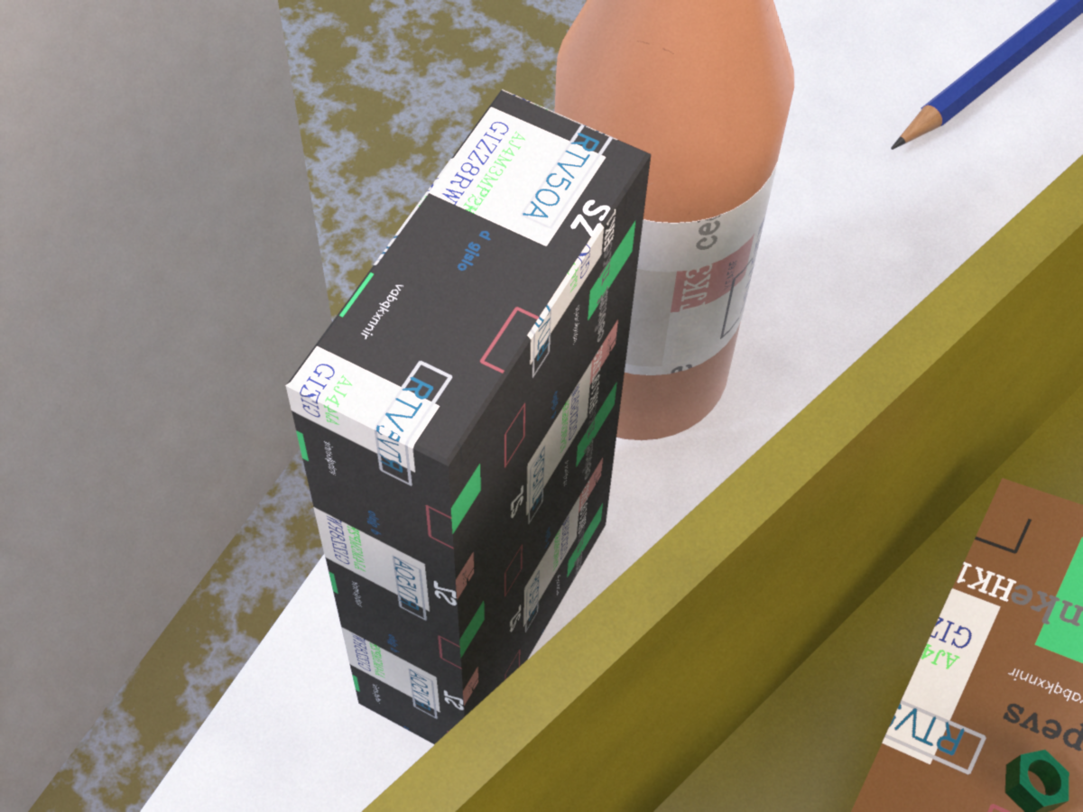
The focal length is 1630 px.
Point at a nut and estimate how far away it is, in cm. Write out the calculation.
Position in the image: (1045, 773)
Edge pixels: (1005, 780), (1069, 780)
Apparent size = 1069 - 1005 = 64 px
True size ≈ 1.5 cm
Distance from the camera = focal length * true size / apparent size = 1630 * 1.5 / 64 = 38.2 cm
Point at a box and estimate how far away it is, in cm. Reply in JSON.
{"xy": [475, 410], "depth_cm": 31.0}
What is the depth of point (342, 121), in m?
1.59
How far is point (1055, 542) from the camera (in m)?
0.41
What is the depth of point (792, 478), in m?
0.32
